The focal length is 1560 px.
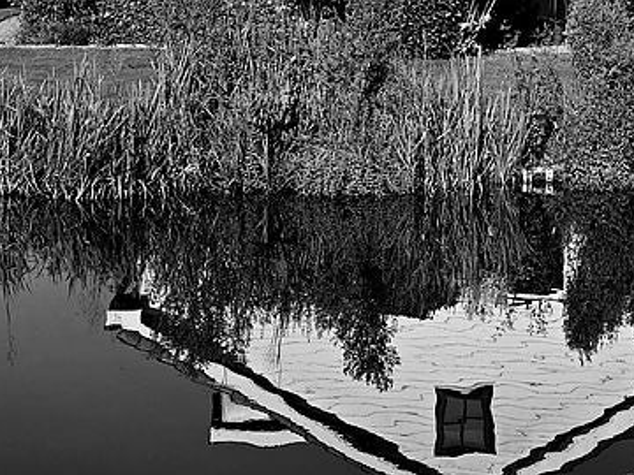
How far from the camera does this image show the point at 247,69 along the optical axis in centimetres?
1301

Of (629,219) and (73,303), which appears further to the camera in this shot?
(629,219)

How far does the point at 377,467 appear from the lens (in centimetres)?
665

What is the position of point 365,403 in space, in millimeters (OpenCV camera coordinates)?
(237, 806, 7601)

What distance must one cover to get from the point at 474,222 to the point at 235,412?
4.99 m

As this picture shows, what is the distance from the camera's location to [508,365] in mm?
8279

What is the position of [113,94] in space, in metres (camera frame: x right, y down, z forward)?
(-1.78, -1.26, 13.76)

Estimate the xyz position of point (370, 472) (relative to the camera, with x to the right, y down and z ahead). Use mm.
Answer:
(227, 984, 6583)

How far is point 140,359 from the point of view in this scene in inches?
333

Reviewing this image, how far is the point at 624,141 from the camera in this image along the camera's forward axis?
43.5 feet

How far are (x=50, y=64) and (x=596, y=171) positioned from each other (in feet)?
25.4

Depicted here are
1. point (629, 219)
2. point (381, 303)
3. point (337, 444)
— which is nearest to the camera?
point (337, 444)

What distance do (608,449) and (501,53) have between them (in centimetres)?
1391

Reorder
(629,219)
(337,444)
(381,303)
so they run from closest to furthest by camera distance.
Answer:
(337,444), (381,303), (629,219)

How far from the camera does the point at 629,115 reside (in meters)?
13.3

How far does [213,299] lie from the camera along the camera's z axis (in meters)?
9.79

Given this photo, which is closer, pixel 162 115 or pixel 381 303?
pixel 381 303

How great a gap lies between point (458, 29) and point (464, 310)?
1177 cm

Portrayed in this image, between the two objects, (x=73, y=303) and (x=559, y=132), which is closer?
(x=73, y=303)

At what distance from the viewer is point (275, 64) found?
513 inches

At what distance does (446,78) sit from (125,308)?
528 centimetres

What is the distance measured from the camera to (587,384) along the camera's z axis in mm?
7871

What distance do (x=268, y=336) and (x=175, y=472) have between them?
94.8 inches
